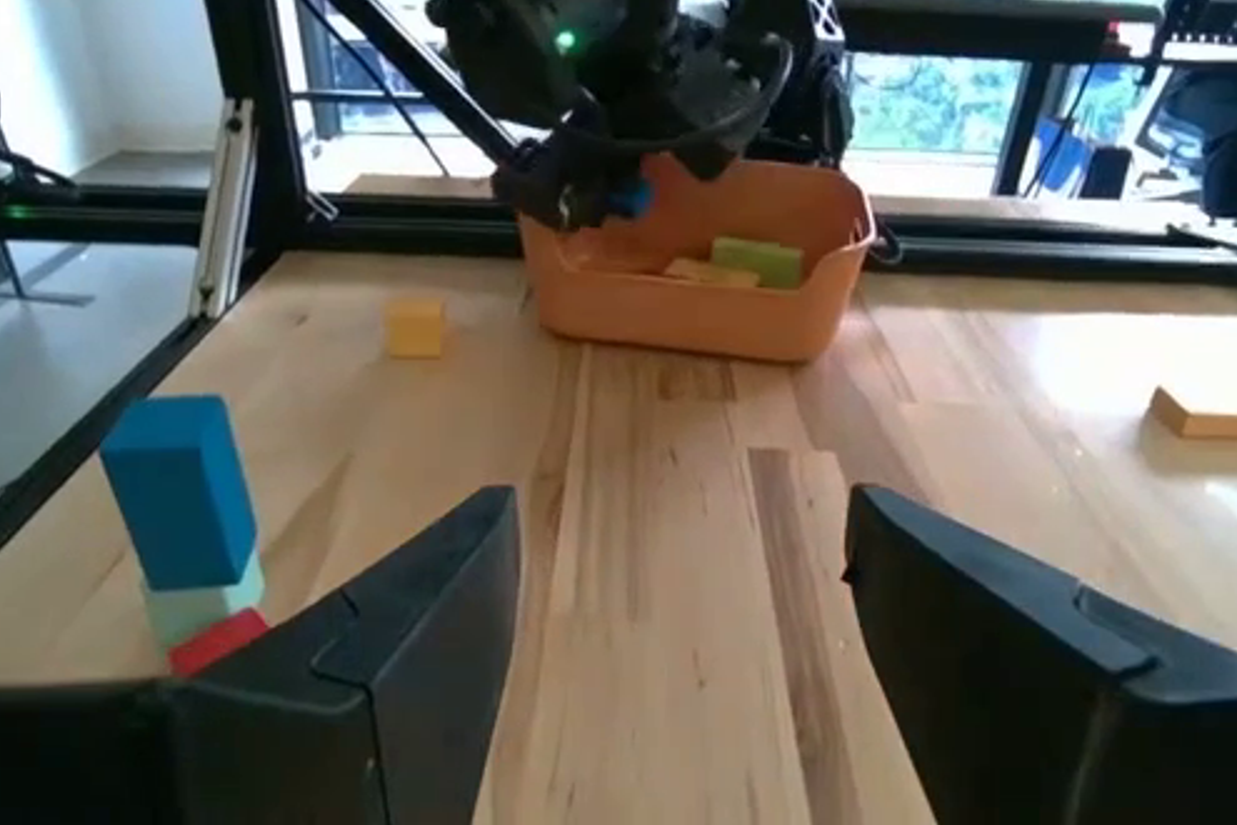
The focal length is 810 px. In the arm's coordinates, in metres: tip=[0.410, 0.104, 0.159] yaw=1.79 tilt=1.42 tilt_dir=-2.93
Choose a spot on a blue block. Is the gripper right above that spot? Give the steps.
Blue block: pixel (168, 453)
Where the gripper would land: below the image
Offset right in the image ≈ -0.146 m
Offset up in the image ≈ 0.118 m
Image right, in the arm's axes = (cos(yaw), sin(yaw)) = (cos(1.79), sin(1.79)) = (-0.217, 0.976)
Image up, in the arm's axes = (-sin(yaw), cos(yaw)) = (-0.976, -0.217)
Move = offset right × image right + offset up × image up = -0.146 × (-0.217, 0.976) + 0.118 × (-0.976, -0.217) = (-0.083, -0.168) m
New position = tip + move = (0.410, 0.104) + (-0.083, -0.168) = (0.327, -0.064) m
Length of the move = √((-0.083)² + (-0.168)²) = 0.187 m
Lined up (within 0.02 m)? 0.187 ≥ 0.02, so no
